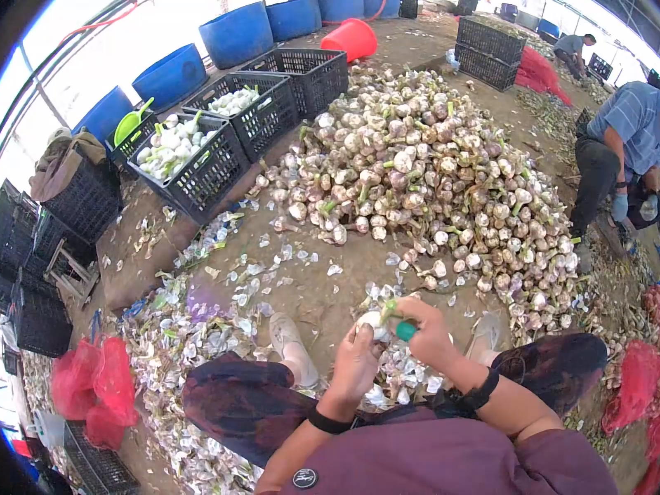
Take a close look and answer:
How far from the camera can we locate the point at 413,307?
0.32 meters

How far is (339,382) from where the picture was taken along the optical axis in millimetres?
325

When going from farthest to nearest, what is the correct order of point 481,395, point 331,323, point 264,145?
1. point 264,145
2. point 331,323
3. point 481,395

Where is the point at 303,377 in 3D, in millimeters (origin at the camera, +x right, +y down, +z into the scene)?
(-74, 341, 606)

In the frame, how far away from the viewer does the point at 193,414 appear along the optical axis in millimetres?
260

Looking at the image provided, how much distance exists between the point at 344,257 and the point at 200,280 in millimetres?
547

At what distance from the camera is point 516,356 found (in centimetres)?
43.0

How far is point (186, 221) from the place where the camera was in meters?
0.86

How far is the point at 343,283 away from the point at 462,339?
42.6 cm

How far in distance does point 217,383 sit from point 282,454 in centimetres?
14.2

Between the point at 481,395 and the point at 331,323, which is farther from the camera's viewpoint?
the point at 331,323

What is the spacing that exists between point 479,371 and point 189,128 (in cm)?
108.4

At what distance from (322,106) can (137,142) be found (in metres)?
1.00

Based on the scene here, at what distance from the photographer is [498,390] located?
0.25m

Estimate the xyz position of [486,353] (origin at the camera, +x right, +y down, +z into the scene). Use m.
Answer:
(0.435, 0.299, 0.571)

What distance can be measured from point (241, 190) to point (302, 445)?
3.049ft

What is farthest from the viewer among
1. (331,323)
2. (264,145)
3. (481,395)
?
(264,145)

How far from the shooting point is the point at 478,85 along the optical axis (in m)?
1.27

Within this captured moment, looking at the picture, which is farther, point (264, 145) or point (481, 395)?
point (264, 145)

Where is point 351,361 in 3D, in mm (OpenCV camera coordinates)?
(29, 160, 331)

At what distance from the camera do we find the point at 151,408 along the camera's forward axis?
57.2cm

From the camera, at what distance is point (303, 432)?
0.966ft
